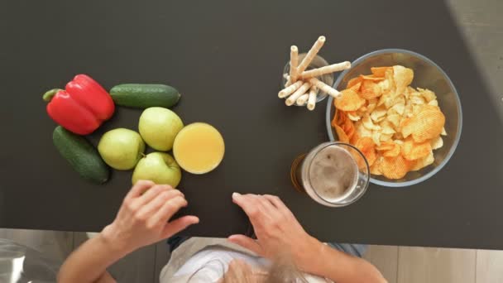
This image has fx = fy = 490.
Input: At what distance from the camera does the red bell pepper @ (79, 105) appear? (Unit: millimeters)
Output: The distance from the camera to the red bell pepper @ (79, 105) is 739 millimeters.
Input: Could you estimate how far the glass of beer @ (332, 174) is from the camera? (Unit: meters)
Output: The glass of beer @ (332, 174) has a depth from the camera of 0.768 meters.
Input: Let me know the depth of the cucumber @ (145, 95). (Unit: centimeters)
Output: The distance from the camera to the cucumber @ (145, 95) is 77.3 centimeters.
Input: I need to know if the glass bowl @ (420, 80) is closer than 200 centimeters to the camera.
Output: yes
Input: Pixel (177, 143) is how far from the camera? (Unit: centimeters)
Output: Pixel (177, 143) lies at roughly 75.5 centimeters from the camera.
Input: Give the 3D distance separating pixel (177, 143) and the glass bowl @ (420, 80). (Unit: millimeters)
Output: distance from pixel (177, 143) to the glass bowl @ (420, 80) is roughly 413 millimeters
